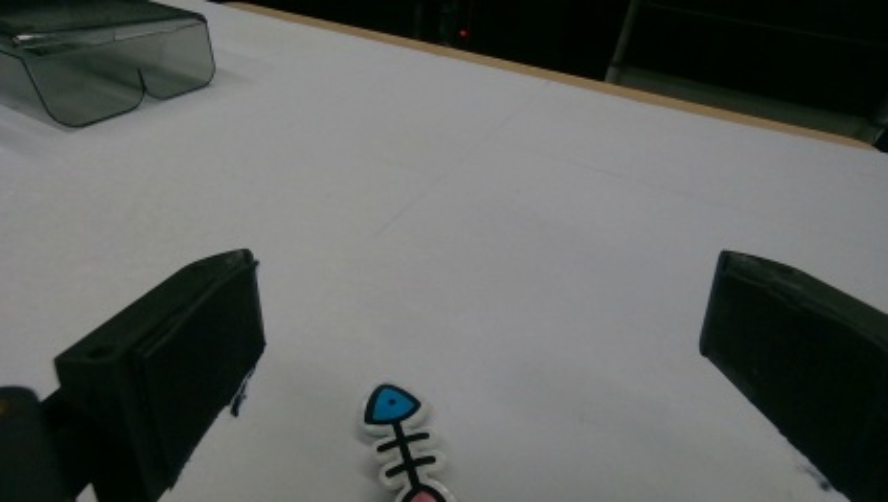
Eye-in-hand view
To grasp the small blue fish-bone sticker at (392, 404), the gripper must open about 16 mm.
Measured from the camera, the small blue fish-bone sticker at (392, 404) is 143 mm away.
